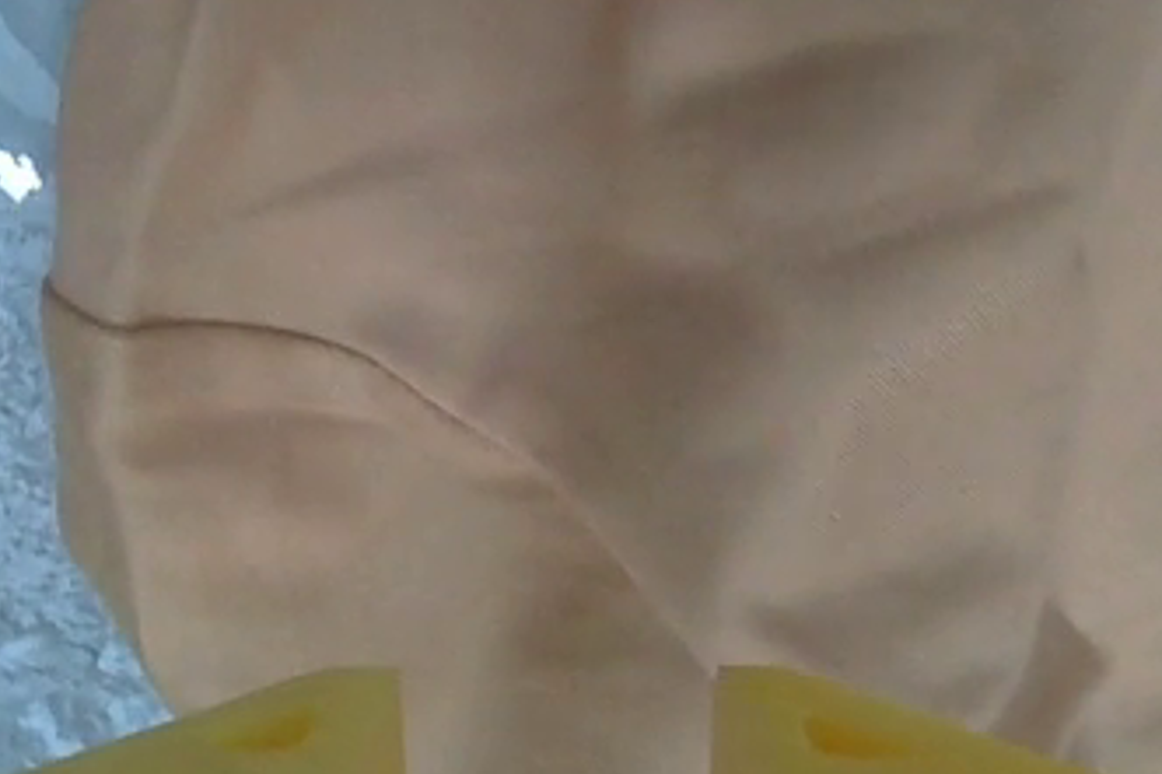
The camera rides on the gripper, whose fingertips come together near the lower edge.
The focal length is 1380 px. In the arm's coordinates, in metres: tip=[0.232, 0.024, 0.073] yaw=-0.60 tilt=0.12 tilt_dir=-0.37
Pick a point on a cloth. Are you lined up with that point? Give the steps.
Cloth: pixel (855, 68)
Spot straight below the gripper: (505, 450)
Offset right in the picture ~ 0.030 m
Offset up in the picture ~ 0.035 m
Picture right, in the arm's axes = (cos(yaw), sin(yaw)) = (cos(-0.60), sin(-0.60)) = (0.825, -0.565)
Picture up, in the arm's axes = (-sin(yaw), cos(yaw)) = (0.565, 0.825)
Move = offset right * picture right + offset up * picture up = 0.030 * (0.825, -0.565) + 0.035 * (0.565, 0.825) = (0.045, 0.012) m
Goal = tip + move = (0.232, 0.024) + (0.045, 0.012) = (0.277, 0.036) m
Distance to move = sqrt(0.045**2 + 0.012**2) = 0.047 m
Lined up (within 0.02 m)? 0.047 >= 0.02, so no
